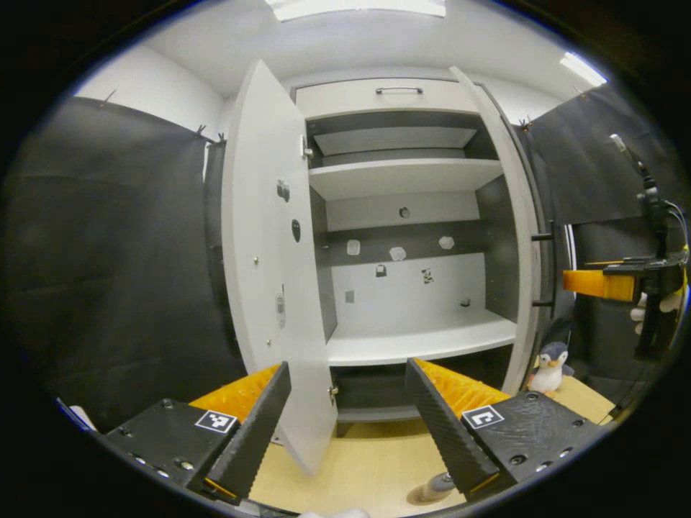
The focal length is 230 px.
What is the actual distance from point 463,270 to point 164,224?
113.9 centimetres

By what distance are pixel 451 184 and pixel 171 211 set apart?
1062 mm

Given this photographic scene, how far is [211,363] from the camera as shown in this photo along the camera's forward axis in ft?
2.781

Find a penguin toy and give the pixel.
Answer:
(550, 363)

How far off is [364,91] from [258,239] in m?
0.480

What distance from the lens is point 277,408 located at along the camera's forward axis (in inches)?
4.19

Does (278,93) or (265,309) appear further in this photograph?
(278,93)

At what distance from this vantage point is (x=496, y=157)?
435 millimetres

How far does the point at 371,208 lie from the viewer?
683 mm

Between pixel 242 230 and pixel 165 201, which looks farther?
pixel 165 201

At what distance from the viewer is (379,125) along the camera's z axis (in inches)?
18.97

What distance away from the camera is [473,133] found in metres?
0.497

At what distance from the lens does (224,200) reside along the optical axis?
0.181 m

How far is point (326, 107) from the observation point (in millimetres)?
414

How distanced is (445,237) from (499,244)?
6.93 inches

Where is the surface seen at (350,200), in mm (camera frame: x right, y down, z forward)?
(14, -206, 690)

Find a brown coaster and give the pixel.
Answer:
[421,498]

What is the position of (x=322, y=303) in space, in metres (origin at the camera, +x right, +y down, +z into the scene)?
(-0.053, 0.120, 0.528)
